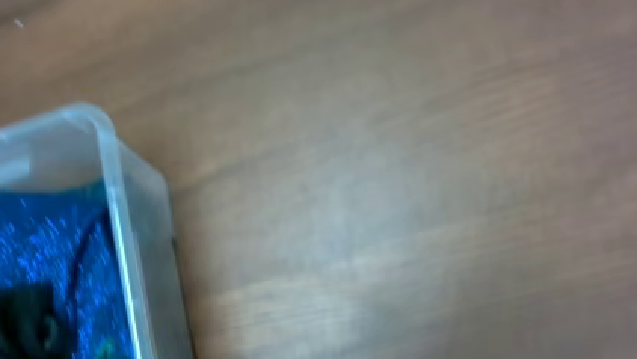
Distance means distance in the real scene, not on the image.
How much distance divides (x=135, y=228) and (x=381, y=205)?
0.701 feet

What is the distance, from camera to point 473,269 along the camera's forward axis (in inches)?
16.69

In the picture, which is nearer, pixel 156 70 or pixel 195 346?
pixel 195 346

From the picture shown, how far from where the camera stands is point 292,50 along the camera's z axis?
48.5cm

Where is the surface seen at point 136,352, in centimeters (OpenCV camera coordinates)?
(-12.1, 11.5, 30.9)

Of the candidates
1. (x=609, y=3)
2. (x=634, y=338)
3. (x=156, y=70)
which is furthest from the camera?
(x=156, y=70)

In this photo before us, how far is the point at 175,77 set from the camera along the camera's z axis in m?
0.497

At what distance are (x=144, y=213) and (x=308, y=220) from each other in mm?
148

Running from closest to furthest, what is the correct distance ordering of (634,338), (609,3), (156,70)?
(634,338), (609,3), (156,70)

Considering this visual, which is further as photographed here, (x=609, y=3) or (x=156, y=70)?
(x=156, y=70)

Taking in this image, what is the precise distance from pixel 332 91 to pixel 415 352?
9.67 inches

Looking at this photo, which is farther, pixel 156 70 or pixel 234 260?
pixel 156 70

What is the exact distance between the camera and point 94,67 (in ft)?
1.683

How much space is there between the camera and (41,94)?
515 millimetres

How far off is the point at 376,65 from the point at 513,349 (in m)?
0.273

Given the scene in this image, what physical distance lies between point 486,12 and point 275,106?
208mm

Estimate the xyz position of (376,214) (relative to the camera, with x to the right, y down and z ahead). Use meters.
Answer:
(0.050, 0.032, 0.443)

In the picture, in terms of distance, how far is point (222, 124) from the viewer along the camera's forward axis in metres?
0.480

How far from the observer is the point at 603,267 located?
412 mm

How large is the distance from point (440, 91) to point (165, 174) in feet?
0.889

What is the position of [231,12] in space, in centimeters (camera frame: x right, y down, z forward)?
(-8.9, -16.9, 50.3)

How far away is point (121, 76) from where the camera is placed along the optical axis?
0.506 meters

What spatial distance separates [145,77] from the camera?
50.1 centimetres
